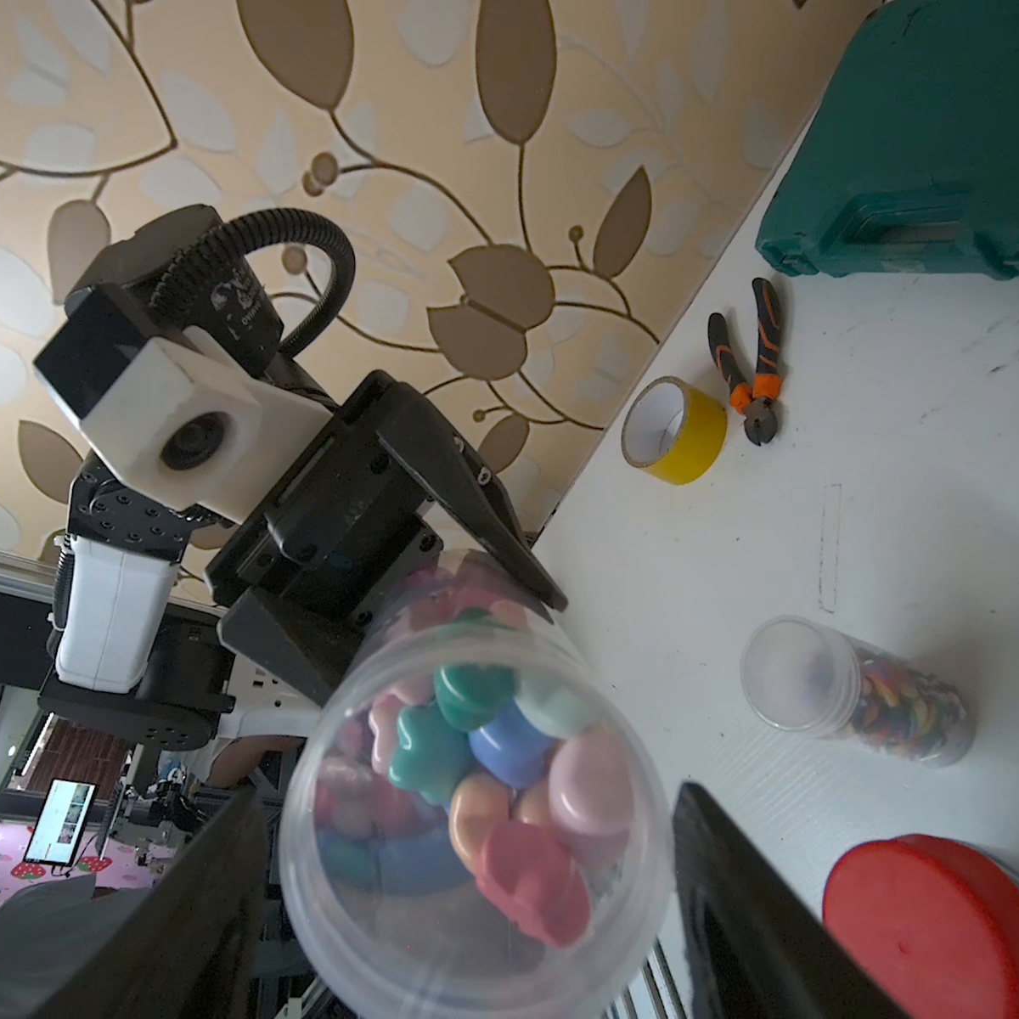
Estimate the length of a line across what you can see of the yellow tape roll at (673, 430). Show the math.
Actual size: about 10.1 cm
Edges: (631, 407), (715, 458)
Size in pixels = sqrt((715 - 631)^2 + (458 - 407)^2) = 98 px
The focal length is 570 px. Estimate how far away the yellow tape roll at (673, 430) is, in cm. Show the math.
Distance = focal length * actual size / size in pixels = 570 * 10.1 / 98 = 58.7 cm
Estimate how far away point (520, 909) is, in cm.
9.5
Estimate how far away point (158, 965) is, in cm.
6.5
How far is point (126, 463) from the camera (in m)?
0.13
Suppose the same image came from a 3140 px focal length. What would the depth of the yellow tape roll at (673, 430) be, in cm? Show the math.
Distance = focal length * actual size / size in pixels = 3140 * 10.1 / 98 = 323.6 cm
